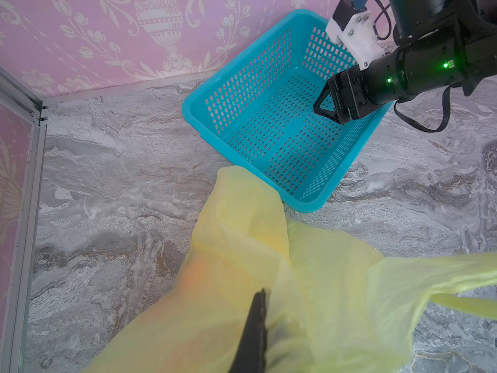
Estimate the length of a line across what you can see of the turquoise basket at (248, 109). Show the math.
Actual size ≈ 27.3 cm
Opposite edges: (242, 52), (343, 175)
Size in pixels = sqrt((343 - 242)^2 + (175 - 52)^2) = 159 px
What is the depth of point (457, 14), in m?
0.194
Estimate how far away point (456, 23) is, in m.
0.197
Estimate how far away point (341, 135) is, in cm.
45.2
